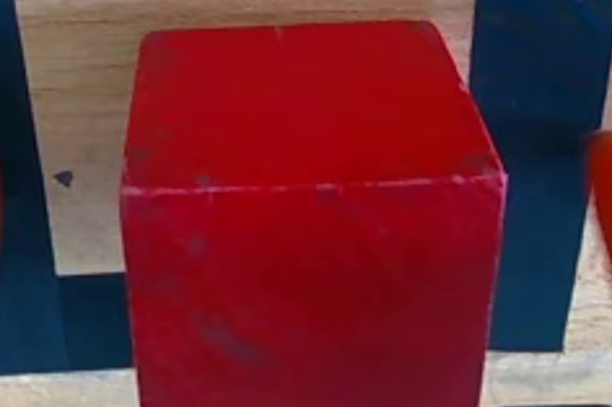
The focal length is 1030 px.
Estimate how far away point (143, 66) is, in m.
0.128
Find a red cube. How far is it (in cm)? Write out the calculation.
Pixel: (312, 211)
Opposite edges: (123, 240), (498, 227)
Size in pixels = sqrt((498 - 123)**2 + (240 - 227)**2) = 375 px
Physical size ~ 3.8 cm
Distance from the camera = focal length * physical size / size in pixels = 1030 * 3.8 / 375 = 10.4 cm
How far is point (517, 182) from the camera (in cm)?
15.2
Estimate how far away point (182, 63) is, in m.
0.127
